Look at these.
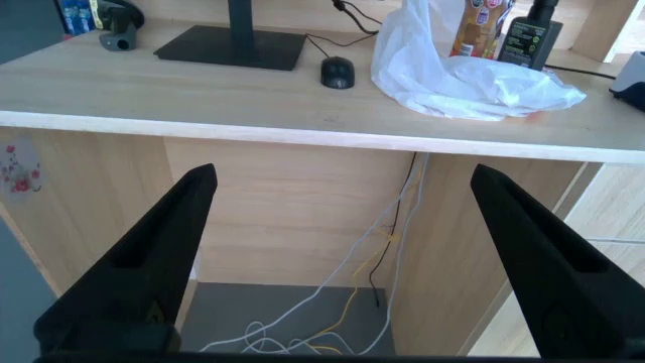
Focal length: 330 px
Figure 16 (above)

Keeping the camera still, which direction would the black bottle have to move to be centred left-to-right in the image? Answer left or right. left
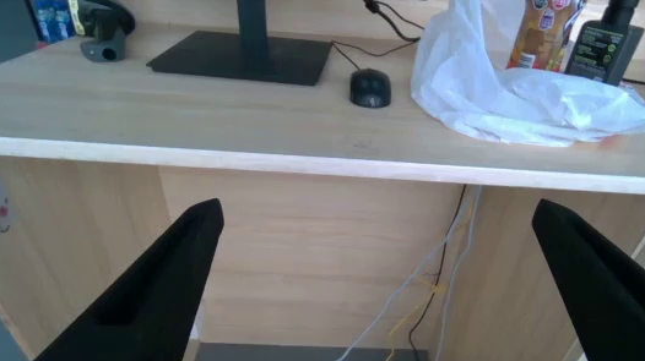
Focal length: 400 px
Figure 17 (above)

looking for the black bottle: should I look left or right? right
